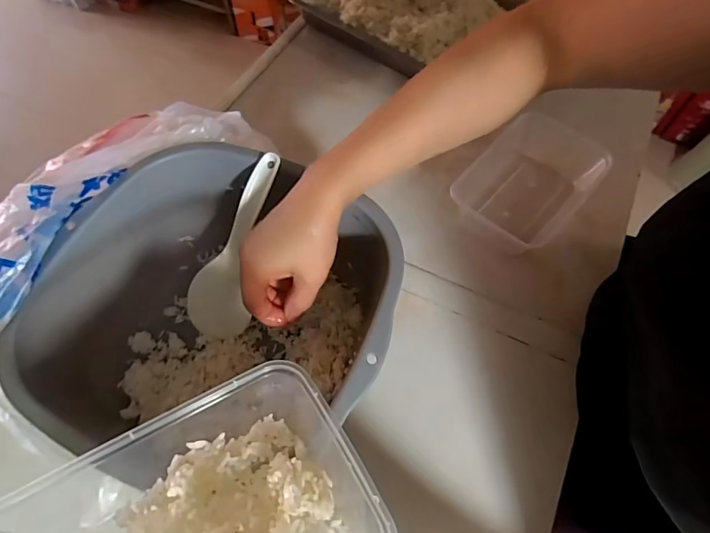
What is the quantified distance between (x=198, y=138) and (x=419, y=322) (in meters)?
0.268

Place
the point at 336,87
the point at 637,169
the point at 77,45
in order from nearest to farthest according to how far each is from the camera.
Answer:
the point at 637,169 → the point at 336,87 → the point at 77,45

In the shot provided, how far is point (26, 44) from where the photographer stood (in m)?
1.949

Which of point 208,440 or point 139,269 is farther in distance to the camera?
point 139,269

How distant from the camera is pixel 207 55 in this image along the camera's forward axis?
2.017 m

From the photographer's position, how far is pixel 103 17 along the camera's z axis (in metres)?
1.983

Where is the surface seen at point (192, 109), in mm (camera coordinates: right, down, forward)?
(-156, -151, 426)

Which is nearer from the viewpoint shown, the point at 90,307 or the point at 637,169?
the point at 90,307

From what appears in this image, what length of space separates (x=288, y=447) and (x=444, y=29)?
53.4cm

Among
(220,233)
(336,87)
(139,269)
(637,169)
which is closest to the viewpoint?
(139,269)

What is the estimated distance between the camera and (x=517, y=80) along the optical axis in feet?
1.034

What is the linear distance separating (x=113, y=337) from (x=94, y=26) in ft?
7.072

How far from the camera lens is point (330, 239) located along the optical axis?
34.0 centimetres

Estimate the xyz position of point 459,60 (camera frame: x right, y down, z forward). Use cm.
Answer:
(7.3, -14.4, 31.0)

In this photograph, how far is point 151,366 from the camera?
0.395m

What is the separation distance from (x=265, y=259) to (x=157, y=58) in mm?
2114

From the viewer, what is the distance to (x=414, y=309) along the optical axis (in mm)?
439

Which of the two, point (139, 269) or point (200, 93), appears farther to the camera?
point (200, 93)

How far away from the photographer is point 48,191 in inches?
12.76

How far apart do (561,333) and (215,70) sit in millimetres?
2091

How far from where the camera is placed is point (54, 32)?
6.442 feet

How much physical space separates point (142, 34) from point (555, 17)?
2183mm

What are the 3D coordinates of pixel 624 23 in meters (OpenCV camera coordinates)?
(0.163, -0.147, 0.269)
